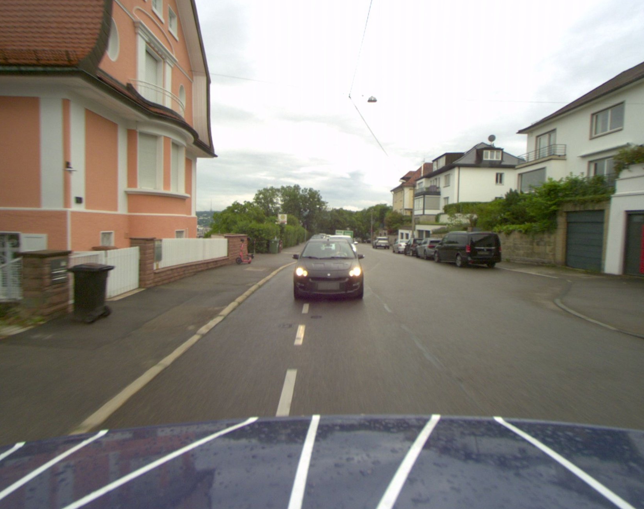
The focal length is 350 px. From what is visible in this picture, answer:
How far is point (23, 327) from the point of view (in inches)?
211

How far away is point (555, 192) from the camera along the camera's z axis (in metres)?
17.8

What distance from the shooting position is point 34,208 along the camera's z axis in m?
8.46

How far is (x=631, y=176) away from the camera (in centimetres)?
1388

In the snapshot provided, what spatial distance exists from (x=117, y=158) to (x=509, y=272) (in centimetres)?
1690

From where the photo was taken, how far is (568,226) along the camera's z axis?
17.4 metres

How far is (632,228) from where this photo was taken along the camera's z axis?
13748mm

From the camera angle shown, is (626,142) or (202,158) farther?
(626,142)

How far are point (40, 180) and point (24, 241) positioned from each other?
5.00 feet

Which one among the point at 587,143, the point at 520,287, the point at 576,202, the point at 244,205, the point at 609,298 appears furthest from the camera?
the point at 244,205

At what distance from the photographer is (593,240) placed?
15.9 meters

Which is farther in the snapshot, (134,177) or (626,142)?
(626,142)

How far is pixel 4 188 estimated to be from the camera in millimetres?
8410

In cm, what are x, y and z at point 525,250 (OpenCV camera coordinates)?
(1168, -24, 2063)

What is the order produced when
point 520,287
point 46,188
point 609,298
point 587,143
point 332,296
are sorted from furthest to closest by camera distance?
point 587,143 → point 520,287 → point 609,298 → point 46,188 → point 332,296

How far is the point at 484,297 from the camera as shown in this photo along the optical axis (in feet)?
32.2

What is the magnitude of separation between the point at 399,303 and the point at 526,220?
18381mm

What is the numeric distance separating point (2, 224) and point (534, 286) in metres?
15.8

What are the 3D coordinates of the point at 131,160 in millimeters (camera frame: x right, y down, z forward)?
(-6064, -3001, 11023)

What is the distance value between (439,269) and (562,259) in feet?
19.2

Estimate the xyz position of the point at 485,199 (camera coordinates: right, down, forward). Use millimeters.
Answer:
(21576, -7373, 47035)

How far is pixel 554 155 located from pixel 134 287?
1243 inches

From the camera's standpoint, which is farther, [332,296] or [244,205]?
[244,205]
